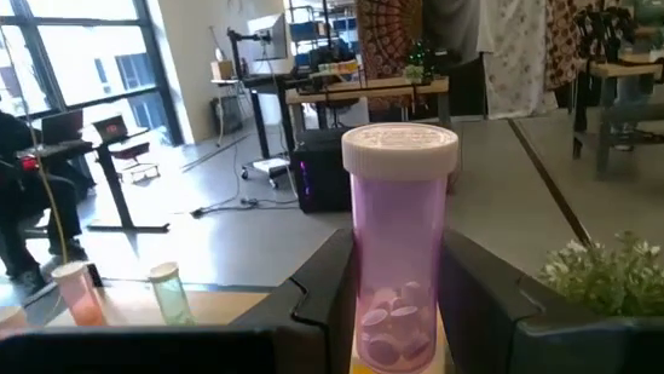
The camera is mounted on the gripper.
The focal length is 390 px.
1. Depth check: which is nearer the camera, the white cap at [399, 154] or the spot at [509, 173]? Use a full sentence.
Measured from the camera, the closer of the white cap at [399, 154] and the spot at [509, 173] is the white cap at [399, 154].
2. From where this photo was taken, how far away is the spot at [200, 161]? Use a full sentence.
The spot at [200, 161] lies at roughly 15.4 ft from the camera.
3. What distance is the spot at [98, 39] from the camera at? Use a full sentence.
The camera is separated from the spot at [98, 39] by 14.6 ft.
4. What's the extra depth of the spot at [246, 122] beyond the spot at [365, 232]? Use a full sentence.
The range offset of the spot at [246, 122] beyond the spot at [365, 232] is 18.8 ft.
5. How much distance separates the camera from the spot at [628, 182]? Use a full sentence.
In camera coordinates, the spot at [628, 182] has a depth of 9.1 ft.
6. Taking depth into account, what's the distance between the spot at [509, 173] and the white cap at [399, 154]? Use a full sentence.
From the spot at [509, 173] to the white cap at [399, 154] it is 11.4 ft.
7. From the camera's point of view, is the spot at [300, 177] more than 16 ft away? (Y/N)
N.
